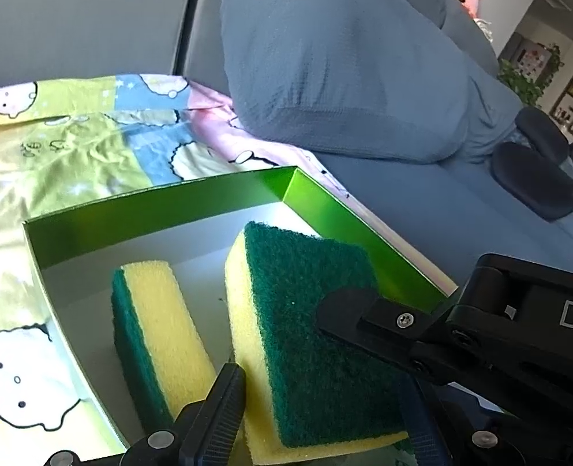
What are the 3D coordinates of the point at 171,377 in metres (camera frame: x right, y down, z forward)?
(-0.043, 0.051, 0.116)

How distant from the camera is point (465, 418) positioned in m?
0.070

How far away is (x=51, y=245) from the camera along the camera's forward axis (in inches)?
5.87

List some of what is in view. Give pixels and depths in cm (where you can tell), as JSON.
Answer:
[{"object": "grey sofa", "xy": [38, 0]}, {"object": "grey cushion", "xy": [338, 58], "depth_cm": 43.2}, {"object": "green box", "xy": [154, 207], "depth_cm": 19.1}]

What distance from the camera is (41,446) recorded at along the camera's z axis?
0.384ft

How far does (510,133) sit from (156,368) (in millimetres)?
1410

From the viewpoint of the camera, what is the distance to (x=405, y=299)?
22.0 centimetres

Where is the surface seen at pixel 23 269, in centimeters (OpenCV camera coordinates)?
(-17.7, 1.7, 19.0)

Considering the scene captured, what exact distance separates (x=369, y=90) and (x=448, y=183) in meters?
0.321

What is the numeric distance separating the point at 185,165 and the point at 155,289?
0.781 feet

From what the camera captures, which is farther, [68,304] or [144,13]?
[144,13]

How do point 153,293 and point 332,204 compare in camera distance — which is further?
point 332,204

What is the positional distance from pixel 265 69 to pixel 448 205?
0.387 meters

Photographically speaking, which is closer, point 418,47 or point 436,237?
point 436,237

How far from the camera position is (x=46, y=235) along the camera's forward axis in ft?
0.471

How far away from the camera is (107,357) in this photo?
0.532ft

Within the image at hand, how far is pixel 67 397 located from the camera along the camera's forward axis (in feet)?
0.468

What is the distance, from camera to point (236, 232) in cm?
25.9
